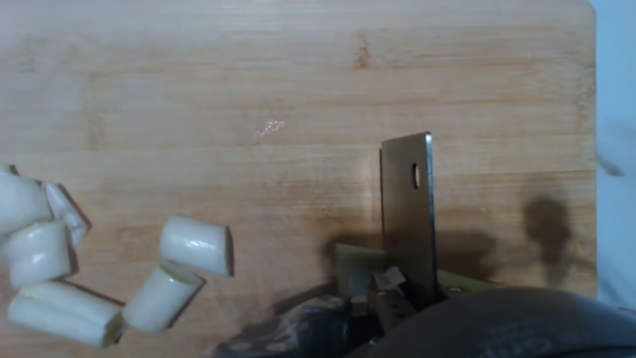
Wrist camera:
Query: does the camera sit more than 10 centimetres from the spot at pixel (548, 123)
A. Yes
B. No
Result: A. Yes
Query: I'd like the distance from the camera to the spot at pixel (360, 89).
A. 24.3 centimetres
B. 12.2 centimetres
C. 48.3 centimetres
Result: A. 24.3 centimetres
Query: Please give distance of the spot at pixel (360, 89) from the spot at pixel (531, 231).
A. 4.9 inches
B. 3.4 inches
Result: A. 4.9 inches
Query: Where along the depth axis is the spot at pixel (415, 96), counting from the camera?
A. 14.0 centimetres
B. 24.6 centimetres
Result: B. 24.6 centimetres
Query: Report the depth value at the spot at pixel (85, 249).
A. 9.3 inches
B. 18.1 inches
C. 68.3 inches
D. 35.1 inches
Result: A. 9.3 inches
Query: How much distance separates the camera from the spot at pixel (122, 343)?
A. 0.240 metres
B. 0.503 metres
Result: A. 0.240 metres
